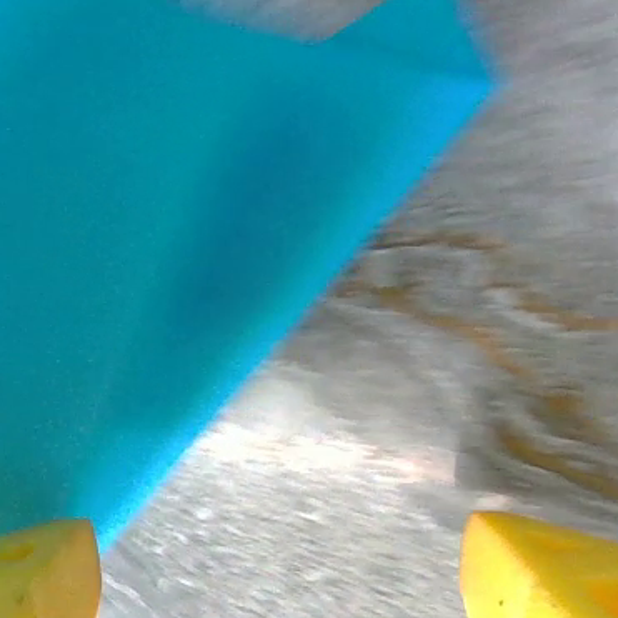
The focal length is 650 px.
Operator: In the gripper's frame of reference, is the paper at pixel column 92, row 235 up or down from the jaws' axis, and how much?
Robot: 40 millimetres up
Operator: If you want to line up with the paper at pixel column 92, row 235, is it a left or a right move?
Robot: left
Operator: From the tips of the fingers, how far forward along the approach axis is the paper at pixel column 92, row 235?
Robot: 22 millimetres
